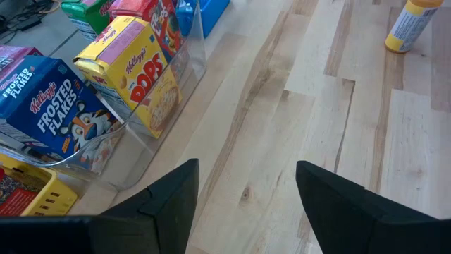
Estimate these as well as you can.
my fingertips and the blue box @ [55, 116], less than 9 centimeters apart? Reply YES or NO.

NO

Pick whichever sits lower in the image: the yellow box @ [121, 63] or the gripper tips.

the gripper tips

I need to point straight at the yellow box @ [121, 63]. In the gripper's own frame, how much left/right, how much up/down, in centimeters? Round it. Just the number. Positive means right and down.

[-11, -4]

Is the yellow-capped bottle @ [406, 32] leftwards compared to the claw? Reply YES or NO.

NO

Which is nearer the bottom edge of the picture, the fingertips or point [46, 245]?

point [46, 245]

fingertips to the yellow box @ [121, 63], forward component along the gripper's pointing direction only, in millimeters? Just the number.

119

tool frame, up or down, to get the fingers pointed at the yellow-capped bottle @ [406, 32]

up

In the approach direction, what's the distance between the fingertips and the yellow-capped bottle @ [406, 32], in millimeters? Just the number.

229

